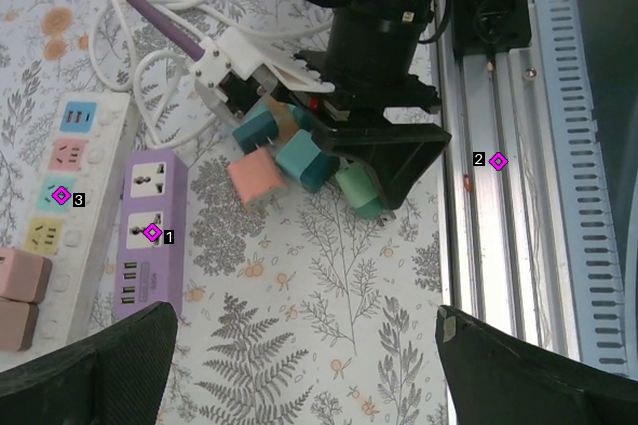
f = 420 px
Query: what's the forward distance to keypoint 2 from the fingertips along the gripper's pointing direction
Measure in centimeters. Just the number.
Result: 23.3
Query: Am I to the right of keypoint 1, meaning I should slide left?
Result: Yes.
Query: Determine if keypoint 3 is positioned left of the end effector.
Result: Yes.
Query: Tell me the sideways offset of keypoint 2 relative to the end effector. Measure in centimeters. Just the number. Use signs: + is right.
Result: 17.6
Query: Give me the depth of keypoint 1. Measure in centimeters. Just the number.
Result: 37.6
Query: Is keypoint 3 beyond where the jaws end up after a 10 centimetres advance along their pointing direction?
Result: Yes.
